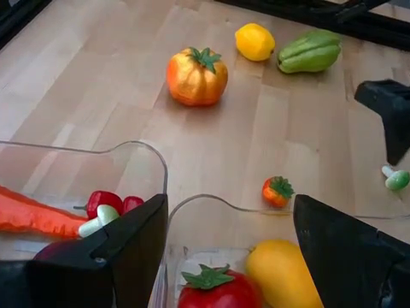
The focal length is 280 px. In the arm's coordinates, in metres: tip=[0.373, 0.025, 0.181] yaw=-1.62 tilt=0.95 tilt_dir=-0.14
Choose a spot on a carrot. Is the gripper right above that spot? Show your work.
Carrot: at (10, 210)
Going straight down, the gripper lands at: (202, 272)
Error right in the picture ≈ -0.172 m
Error up in the picture ≈ 0.053 m
Picture right, in the arm's axes = (cos(yaw), sin(yaw)) = (cos(-1.62), sin(-1.62)) = (-0.049, -0.999)
Picture up, in the arm's axes = (-sin(yaw), cos(yaw)) = (0.999, -0.049)
Move = error right · picture right + error up · picture up = -0.172 · (-0.049, -0.999) + 0.053 · (0.999, -0.049) = (0.061, 0.169) m
New position = tip + move = (0.373, 0.025) + (0.061, 0.169) = (0.434, 0.194) m
Length of the move = √(0.061² + 0.169²) = 0.180 m
Lined up (within 0.02 m)? 0.180 ≥ 0.02, so no
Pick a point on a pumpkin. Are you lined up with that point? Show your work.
Pumpkin: at (197, 76)
Going straight down, the gripper lands at: (202, 272)
Error right in the picture ≈ -0.009 m
Error up in the picture ≈ 0.228 m
Picture right, in the arm's axes = (cos(yaw), sin(yaw)) = (cos(-1.62), sin(-1.62)) = (-0.049, -0.999)
Picture up, in the arm's axes = (-sin(yaw), cos(yaw)) = (0.999, -0.049)
Move = error right · picture right + error up · picture up = -0.009 · (-0.049, -0.999) + 0.228 · (0.999, -0.049) = (0.228, -0.002) m
New position = tip + move = (0.373, 0.025) + (0.228, -0.002) = (0.601, 0.023) m
Length of the move = √(0.228² + (-0.002)²) = 0.228 m
Lined up (within 0.02 m)? 0.228 ≥ 0.02, so no
